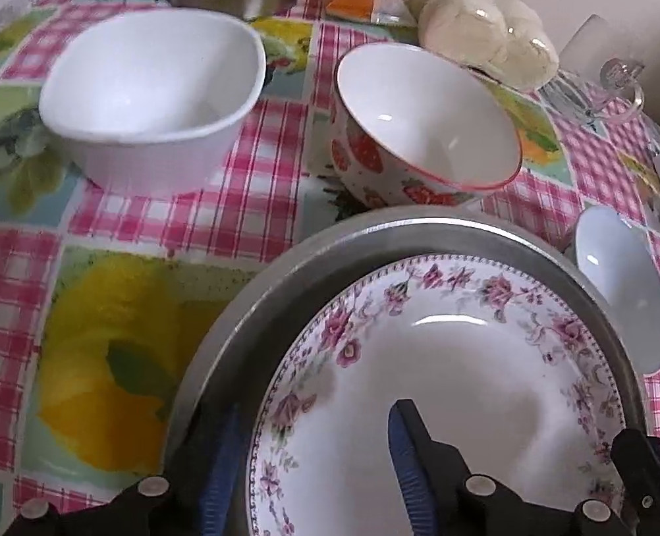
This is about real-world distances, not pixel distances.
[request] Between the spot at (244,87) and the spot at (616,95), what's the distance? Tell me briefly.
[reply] Somewhere around 39 cm.
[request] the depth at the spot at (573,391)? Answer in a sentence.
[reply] Its depth is about 17 cm.
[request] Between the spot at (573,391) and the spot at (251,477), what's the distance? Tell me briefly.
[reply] Roughly 16 cm.
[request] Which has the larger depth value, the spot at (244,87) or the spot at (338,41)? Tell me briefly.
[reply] Looks like the spot at (338,41).
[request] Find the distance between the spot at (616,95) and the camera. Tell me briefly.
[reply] Roughly 33 cm from the viewpoint.
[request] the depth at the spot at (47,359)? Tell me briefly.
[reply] Somewhere near 15 cm.
